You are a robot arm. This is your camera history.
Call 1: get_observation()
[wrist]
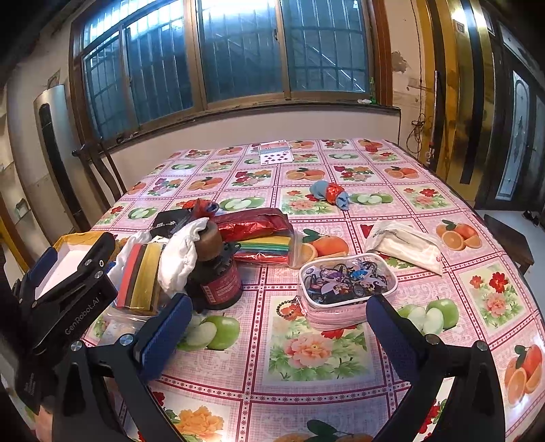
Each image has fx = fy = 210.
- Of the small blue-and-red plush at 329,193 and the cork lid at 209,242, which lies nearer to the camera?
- the cork lid
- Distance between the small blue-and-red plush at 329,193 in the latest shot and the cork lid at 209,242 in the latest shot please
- 237 mm
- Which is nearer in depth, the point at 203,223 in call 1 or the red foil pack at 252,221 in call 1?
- the point at 203,223 in call 1
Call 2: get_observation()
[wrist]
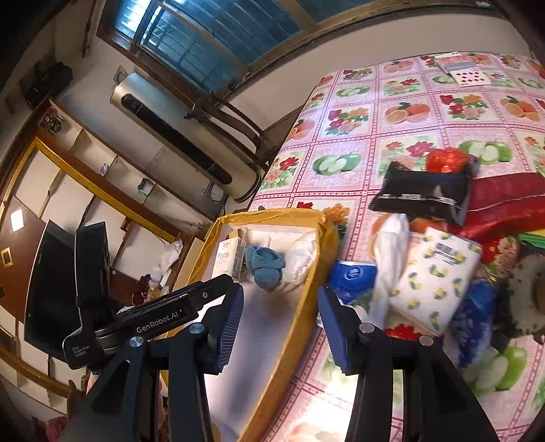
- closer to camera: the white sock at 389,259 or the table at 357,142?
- the white sock
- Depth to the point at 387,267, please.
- 147 mm
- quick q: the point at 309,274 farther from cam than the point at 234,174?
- no
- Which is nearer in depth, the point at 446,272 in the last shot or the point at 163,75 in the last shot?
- the point at 446,272 in the last shot
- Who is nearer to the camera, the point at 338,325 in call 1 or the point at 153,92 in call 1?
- the point at 338,325 in call 1
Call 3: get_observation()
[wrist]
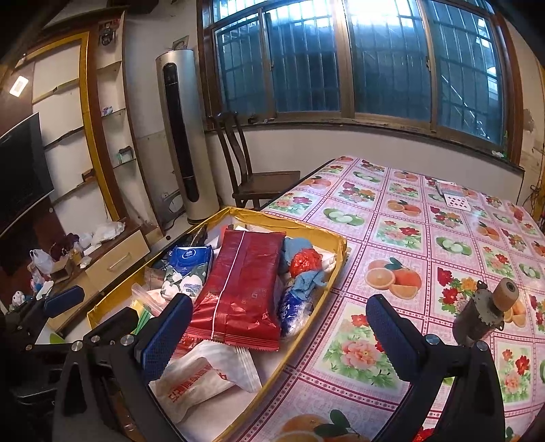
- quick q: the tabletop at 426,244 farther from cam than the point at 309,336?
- yes
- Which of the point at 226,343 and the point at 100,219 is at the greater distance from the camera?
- the point at 100,219
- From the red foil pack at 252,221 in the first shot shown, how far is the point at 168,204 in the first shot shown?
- 275 mm
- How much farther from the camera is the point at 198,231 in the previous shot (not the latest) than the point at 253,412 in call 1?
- 1959 mm
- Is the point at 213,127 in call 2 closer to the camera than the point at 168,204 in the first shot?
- no
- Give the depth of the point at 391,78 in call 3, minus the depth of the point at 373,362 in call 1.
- 875 mm
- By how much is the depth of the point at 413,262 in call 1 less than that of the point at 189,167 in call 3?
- 1486 mm
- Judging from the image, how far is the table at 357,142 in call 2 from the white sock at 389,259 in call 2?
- 247 mm
